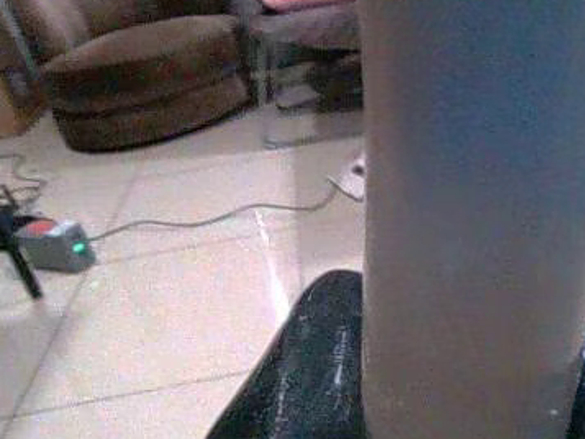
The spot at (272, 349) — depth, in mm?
Approximately 69 millimeters.
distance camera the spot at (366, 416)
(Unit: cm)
Approximately 6.3 centimeters.
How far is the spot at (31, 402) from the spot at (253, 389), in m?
Approximately 1.222 meters.
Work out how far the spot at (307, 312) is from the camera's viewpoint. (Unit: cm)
Approximately 7.1 centimeters.
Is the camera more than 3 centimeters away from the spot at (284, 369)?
Yes.
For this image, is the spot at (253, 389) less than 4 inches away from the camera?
Yes.
